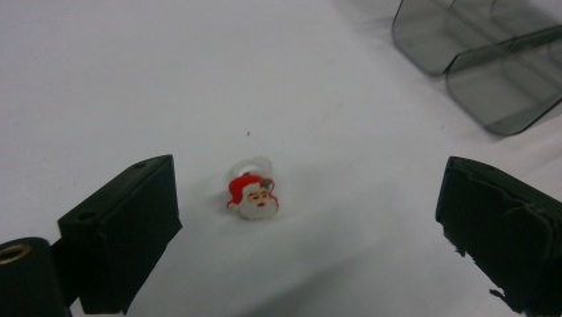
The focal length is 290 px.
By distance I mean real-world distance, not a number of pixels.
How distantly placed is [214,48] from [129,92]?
0.069 m

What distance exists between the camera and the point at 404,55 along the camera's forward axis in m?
0.226

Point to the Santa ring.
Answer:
[254, 195]

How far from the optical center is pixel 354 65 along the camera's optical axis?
21.3 cm

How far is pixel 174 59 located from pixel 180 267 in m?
0.142

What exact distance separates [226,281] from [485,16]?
1.034ft

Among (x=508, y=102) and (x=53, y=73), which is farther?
(x=508, y=102)

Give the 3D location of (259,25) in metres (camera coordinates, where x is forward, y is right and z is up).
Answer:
(0.232, -0.017, 0.107)

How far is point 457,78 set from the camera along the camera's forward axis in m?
0.212

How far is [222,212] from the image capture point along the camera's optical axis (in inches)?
5.50

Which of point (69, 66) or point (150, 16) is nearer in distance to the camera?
point (69, 66)

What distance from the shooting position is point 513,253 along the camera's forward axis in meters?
0.067

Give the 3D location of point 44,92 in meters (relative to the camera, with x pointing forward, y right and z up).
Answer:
(0.173, -0.143, 0.040)

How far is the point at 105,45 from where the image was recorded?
0.202 meters

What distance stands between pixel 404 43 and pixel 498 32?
9.8 centimetres

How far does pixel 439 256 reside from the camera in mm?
137

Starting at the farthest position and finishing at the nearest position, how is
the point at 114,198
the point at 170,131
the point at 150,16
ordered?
the point at 150,16 > the point at 170,131 > the point at 114,198

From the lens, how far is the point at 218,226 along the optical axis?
0.446ft
